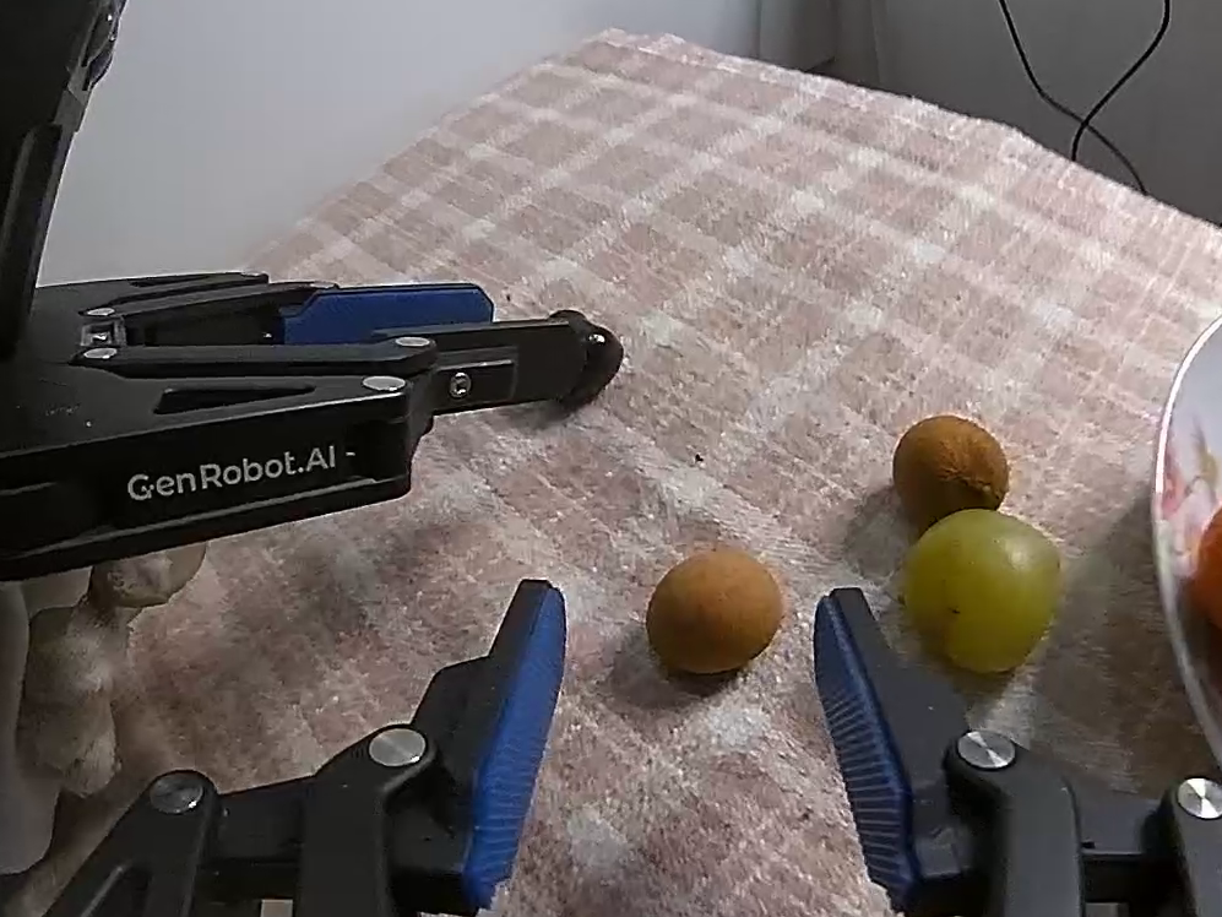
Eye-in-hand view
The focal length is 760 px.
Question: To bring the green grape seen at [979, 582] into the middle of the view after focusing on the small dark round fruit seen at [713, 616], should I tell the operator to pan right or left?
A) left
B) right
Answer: B

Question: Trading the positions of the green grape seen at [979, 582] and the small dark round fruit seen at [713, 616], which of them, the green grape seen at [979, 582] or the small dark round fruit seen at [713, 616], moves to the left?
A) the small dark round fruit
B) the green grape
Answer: B

